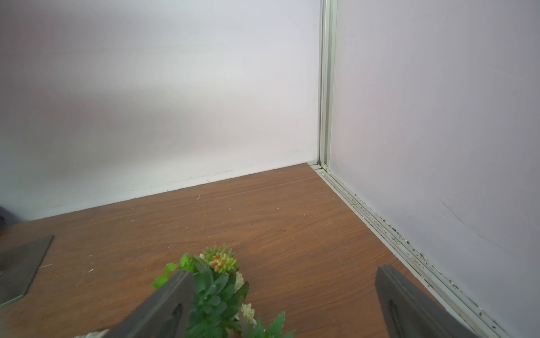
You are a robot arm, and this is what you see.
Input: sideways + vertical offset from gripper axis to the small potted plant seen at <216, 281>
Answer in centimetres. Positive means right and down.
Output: [-5.8, 8.1]
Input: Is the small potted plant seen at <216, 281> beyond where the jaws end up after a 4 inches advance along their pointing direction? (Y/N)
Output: N
